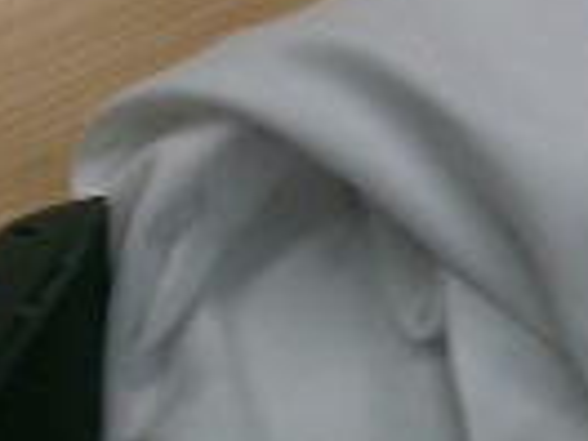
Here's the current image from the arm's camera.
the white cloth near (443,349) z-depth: 94 mm
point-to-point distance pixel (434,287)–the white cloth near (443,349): 6 mm
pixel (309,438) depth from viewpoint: 88 mm
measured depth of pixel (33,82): 128 mm
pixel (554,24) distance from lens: 111 mm
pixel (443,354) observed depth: 93 mm
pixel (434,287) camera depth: 95 mm
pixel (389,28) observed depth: 101 mm
